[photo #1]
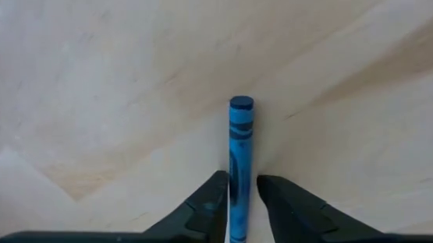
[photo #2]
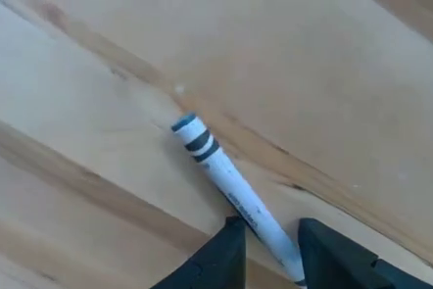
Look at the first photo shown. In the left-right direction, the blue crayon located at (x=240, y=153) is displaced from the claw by 0.5 cm left.
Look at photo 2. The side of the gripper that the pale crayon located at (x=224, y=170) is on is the left.
